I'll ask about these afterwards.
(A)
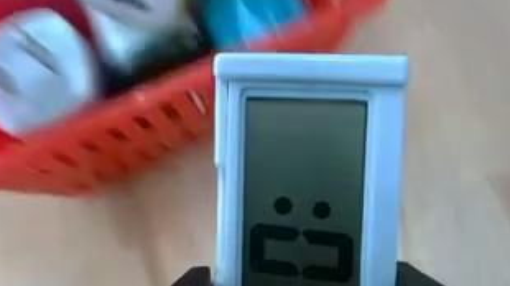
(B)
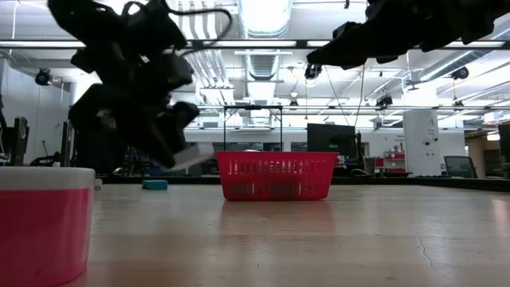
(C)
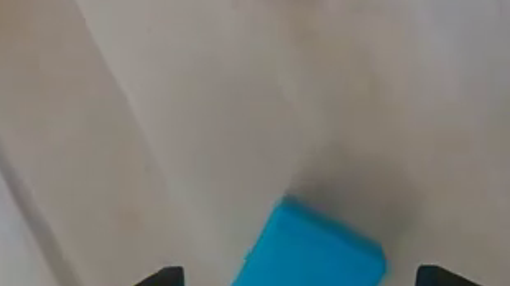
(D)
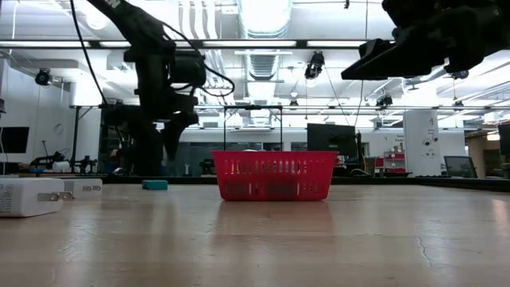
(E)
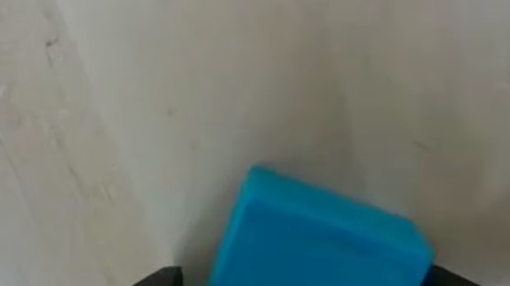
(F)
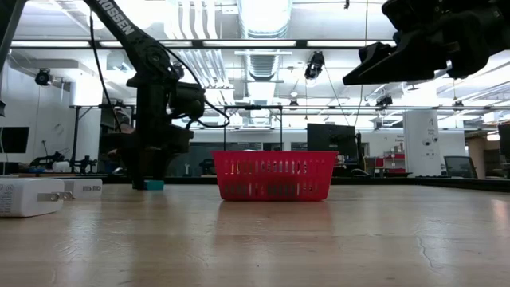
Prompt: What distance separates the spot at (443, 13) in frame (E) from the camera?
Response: 8 cm.

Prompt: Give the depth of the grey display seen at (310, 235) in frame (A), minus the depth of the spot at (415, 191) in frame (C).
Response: -6 cm.

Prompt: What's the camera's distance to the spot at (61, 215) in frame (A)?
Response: 16 cm.

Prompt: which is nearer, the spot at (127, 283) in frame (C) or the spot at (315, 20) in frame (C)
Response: The spot at (315, 20) in frame (C).

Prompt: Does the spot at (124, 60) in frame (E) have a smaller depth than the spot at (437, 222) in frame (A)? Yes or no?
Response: Yes.

